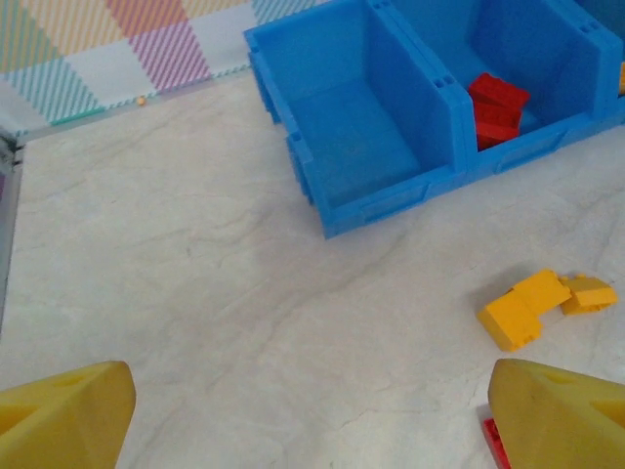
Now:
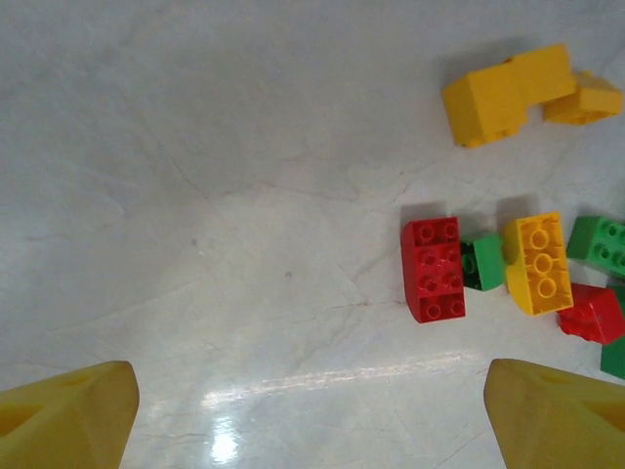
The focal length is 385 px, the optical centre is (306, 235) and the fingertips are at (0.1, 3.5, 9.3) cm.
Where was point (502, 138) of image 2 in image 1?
[531, 341]
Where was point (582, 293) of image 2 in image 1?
out of view
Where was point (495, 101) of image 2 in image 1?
[512, 319]
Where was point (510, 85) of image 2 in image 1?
[519, 305]
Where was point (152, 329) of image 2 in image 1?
out of view
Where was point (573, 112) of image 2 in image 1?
[582, 307]
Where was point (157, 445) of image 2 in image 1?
out of view
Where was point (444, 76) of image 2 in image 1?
[475, 304]
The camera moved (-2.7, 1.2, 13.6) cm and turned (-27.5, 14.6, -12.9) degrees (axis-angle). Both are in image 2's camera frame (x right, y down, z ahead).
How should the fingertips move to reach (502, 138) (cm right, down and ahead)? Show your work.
Match in image 1: (531, 341)
Lens distortion: small
With the camera's turn undone = (531, 341) rotated by (27.5, -14.6, 12.9) degrees = (403, 183)
Shift in x = 403 - 502 = -99 px
Pixels from centre = 403 - 306 = 97 px
Depth = (focal length * move right - pixels from centre * move ahead) / shift = (385 * (-2.7) - 97 * 13.6) / (-99) = (-1039.5 - 1319.2) / (-99) = -2358.7 / (-99) = 23.8 cm
Right of the camera = (x - centre x) * depth / focal length = (502 - 306) * 23.8 / 385 = 12.1 cm
Down from the camera = (y - centre y) * depth / focal length = (138 - 235) * 23.8 / 385 = -6.0 cm
From the fingertips = (right, down, depth) - fingertips = (12.1, -6.0, 23.8) - (0.1, 3.5, 9.3) = (12.0, -9.5, 14.5) cm
Would the fingertips close on that exact spot? no
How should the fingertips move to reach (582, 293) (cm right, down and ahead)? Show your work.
Match in image 1: out of view, so can't triangulate
Depth by eye: about 25.3 cm
Right of the camera: about 18.4 cm
Down from the camera: about 3.9 cm
From the fingertips = (right, down, depth) - fingertips = (18.4, 3.9, 25.3) - (0.1, 3.5, 9.3) = (18.3, 0.4, 16.0) cm
Would the fingertips close on that exact spot? no
